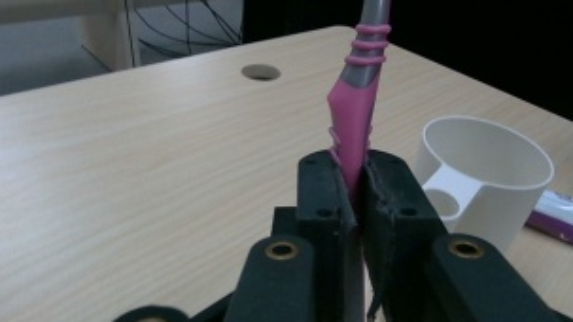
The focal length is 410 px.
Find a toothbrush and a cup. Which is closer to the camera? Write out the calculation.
Toothbrush: pixel (352, 93), depth ≈ 9.4 cm
Cup: pixel (485, 171), depth ≈ 27.6 cm
Comparison: 9.4 < 27.6
Closer to the camera: toothbrush
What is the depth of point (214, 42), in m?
2.014
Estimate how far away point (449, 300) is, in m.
0.061
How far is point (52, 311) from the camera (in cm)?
22.8
